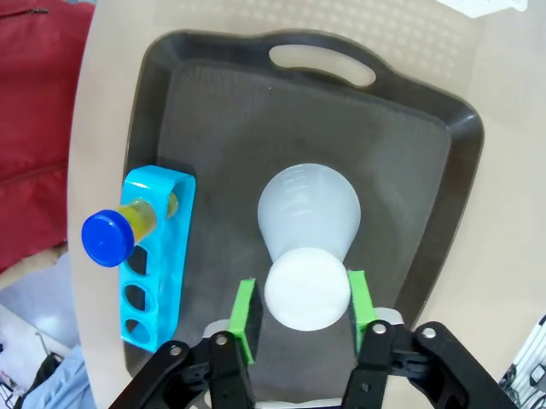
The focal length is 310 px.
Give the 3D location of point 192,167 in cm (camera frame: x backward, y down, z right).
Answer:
(-26.4, -3.7, -7.3)

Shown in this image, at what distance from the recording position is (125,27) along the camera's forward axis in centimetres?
23.6

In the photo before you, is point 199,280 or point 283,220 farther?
point 199,280

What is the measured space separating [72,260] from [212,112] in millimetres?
244

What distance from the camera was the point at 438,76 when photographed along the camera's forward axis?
22.5 cm

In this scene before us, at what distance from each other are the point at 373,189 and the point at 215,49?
175 millimetres

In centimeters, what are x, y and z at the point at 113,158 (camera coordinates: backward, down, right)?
(-27.2, -5.0, -15.7)

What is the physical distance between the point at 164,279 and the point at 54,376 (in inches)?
62.64

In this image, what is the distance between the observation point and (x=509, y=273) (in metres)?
0.265

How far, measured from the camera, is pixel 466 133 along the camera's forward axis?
22.0 centimetres

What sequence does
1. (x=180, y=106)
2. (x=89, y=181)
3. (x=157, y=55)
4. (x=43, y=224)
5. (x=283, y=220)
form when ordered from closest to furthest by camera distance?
(x=283, y=220), (x=157, y=55), (x=180, y=106), (x=89, y=181), (x=43, y=224)

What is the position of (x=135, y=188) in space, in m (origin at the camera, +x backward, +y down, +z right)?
(-0.215, -0.015, -0.104)

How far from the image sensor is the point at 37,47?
0.217m

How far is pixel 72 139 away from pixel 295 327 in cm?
29.1

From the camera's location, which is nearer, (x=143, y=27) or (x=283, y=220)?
(x=283, y=220)

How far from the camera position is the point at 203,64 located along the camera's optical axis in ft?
0.787

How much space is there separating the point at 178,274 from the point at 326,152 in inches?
6.83

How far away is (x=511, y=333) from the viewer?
28.6 centimetres

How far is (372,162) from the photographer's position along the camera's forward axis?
0.249 meters

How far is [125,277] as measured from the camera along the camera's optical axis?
235mm

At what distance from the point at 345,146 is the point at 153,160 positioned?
167 millimetres

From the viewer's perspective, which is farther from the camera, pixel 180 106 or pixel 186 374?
pixel 180 106

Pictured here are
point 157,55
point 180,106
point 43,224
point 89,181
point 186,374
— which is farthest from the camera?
point 43,224
